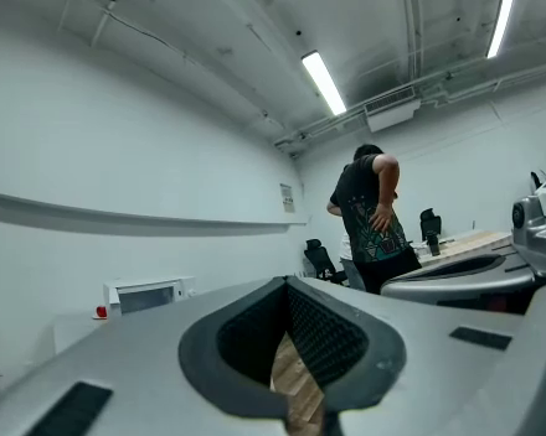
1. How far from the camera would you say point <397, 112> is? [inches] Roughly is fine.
94 inches
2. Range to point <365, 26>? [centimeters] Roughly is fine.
141 centimeters
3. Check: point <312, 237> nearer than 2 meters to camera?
no
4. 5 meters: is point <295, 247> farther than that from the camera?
no
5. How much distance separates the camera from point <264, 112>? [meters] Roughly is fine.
2.39 meters
